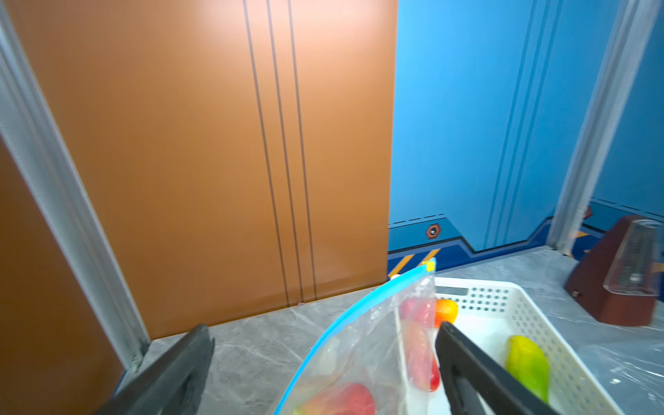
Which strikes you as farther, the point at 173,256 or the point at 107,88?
the point at 173,256

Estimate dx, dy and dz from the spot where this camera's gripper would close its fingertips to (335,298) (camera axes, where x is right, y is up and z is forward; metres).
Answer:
(0.027, -0.175, 0.492)

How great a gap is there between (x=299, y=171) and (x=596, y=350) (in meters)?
0.646

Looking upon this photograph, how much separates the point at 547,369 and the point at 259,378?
1.561 ft

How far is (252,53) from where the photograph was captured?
403 millimetres

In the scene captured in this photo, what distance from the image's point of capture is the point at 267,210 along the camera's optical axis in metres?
0.504

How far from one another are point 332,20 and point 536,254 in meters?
0.813

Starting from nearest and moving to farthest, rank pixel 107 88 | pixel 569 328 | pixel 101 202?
pixel 107 88 < pixel 101 202 < pixel 569 328

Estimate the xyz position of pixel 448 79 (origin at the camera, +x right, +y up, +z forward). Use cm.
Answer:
(26.8, 25.3, 50.3)

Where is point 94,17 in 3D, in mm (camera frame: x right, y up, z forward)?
(-340, 258, 342)

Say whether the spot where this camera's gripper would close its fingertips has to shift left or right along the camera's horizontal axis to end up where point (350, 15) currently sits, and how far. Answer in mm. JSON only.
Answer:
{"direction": "right", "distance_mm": 46}

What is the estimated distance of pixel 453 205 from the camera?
62.3 cm

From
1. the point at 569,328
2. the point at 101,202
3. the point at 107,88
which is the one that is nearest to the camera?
the point at 107,88

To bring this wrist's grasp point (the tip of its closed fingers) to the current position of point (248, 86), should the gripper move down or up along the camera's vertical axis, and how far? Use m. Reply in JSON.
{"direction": "up", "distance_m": 0.248}

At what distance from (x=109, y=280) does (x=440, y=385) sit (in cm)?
64.0

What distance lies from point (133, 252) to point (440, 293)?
64.5 cm

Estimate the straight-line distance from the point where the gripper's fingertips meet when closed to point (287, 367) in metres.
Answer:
0.427

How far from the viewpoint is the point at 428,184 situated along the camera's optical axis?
0.583 m

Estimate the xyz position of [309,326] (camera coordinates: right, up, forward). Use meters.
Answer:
(-0.035, -0.258, 0.520)

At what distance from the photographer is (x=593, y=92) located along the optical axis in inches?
23.66

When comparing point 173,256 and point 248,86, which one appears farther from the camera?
point 173,256

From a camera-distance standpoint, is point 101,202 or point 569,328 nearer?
point 101,202

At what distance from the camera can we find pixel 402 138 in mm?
524

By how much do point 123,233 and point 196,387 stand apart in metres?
0.502

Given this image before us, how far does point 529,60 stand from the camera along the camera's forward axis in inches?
20.93

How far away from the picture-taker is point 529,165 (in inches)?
25.02

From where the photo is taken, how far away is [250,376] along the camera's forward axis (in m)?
0.431
